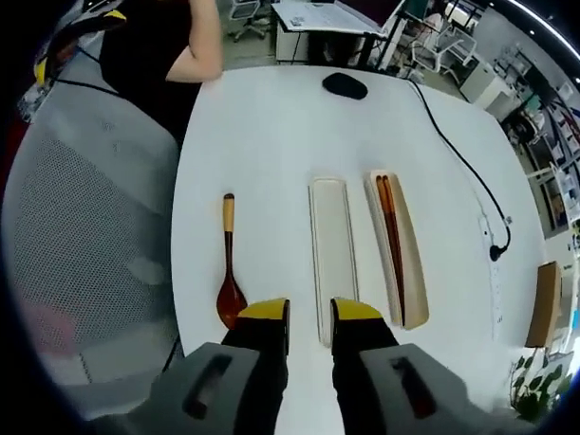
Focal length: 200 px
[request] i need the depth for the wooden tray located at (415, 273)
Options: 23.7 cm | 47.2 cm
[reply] 23.7 cm
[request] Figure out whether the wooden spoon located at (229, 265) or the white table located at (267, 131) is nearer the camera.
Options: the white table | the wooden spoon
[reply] the wooden spoon
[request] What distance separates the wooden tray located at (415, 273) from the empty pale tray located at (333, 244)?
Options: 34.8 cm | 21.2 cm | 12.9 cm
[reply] 12.9 cm
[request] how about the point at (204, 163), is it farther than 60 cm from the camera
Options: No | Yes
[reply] No
